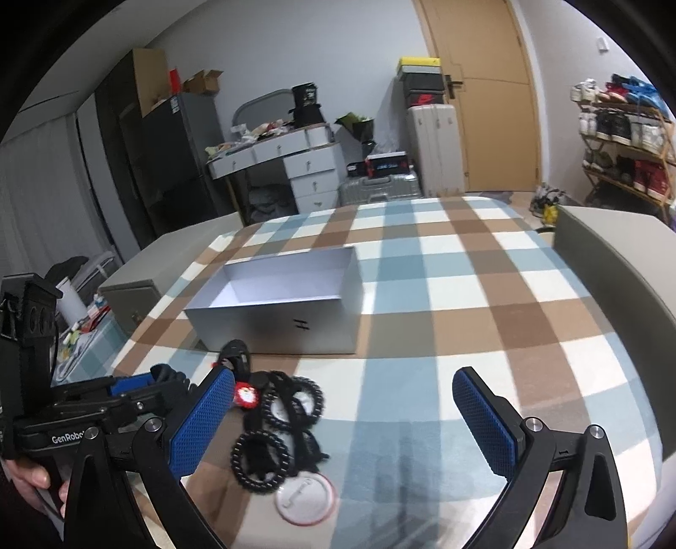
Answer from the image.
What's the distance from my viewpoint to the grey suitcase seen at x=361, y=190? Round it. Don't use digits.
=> One hundred forty-one centimetres.
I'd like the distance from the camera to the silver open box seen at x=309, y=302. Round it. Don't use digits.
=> Twenty-one centimetres.
